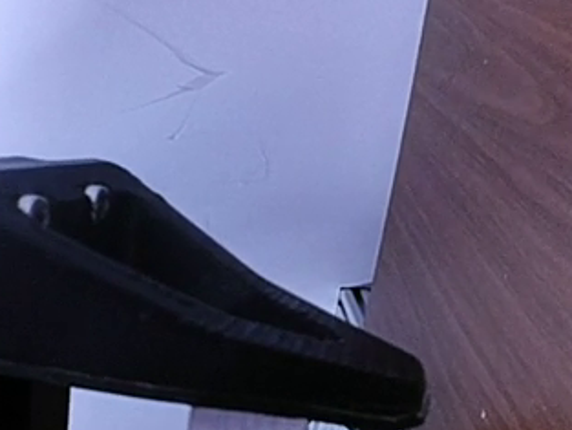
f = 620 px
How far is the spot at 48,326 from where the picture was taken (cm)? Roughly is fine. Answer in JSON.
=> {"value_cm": 7}
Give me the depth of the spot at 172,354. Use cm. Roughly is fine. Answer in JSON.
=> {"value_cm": 8}
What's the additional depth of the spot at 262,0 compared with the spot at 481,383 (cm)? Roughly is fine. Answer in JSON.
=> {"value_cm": 12}
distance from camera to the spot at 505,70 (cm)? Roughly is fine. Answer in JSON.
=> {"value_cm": 32}
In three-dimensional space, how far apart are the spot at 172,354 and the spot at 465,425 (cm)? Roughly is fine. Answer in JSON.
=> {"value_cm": 32}
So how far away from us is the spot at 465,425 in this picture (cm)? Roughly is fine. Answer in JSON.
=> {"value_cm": 35}
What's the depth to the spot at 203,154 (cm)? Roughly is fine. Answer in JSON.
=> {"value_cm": 51}
